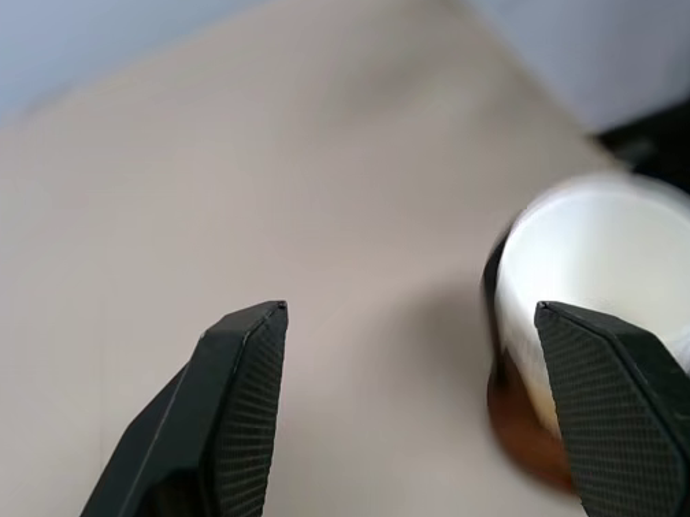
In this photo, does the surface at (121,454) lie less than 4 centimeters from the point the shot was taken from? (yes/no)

no

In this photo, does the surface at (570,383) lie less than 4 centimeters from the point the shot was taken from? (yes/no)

no

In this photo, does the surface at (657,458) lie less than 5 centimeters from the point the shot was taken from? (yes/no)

no

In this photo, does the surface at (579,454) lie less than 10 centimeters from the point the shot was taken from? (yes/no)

yes

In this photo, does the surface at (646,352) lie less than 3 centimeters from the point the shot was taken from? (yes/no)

no

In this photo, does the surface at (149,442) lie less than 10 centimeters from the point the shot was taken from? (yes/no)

yes

